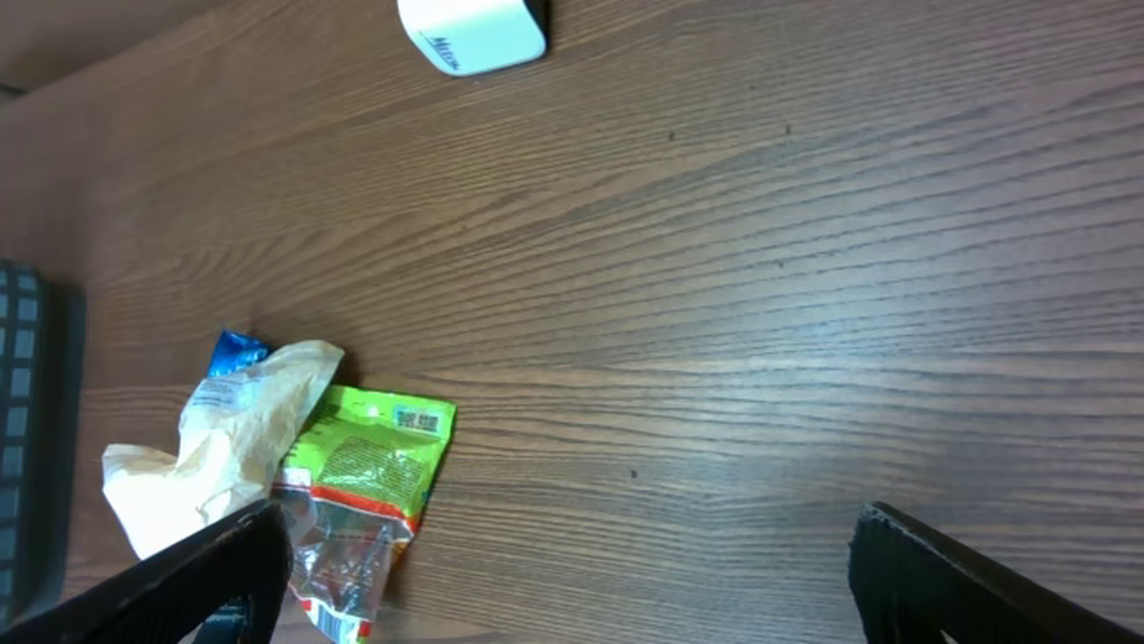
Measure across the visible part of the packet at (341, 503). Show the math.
Real span ≈ 9.8 cm
Endpoints: (276, 480), (415, 530)
Apparent span = √((415 - 276)² + (530 - 480)²) = 148 px
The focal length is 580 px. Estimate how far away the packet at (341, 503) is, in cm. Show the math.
Distance from the camera = focal length · real span / apparent span = 580 · 9.8 / 148 = 38.4 cm
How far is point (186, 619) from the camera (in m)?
0.07
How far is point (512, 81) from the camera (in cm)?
40.8
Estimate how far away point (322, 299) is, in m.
0.46
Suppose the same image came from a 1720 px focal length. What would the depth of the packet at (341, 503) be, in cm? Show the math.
Distance from the camera = focal length · real span / apparent span = 1720 · 9.8 / 148 = 113.9 cm
